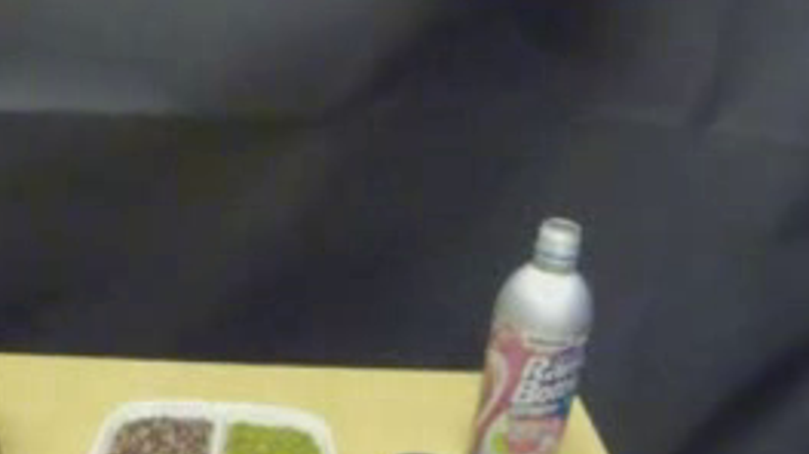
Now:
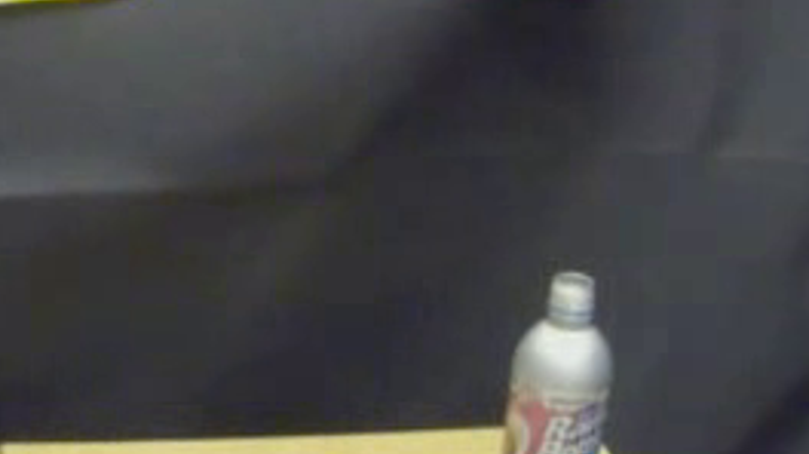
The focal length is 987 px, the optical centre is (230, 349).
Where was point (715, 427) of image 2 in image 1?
[689, 395]
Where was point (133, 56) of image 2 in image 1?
out of view
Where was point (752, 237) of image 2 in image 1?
[739, 211]
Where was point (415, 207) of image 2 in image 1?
[411, 153]
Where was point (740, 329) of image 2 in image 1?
[719, 300]
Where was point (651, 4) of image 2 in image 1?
out of view
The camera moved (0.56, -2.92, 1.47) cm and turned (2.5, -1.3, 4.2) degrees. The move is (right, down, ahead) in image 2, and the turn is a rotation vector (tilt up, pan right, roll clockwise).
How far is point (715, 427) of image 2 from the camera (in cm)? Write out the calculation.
Same point in image 1: (689, 395)
Lens distortion: too large to triangulate
Depth by eye ~ 88.0 cm
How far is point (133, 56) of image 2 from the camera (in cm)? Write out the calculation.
Same point in image 1: out of view, so can't triangulate
Depth by eye ~ 72.6 cm
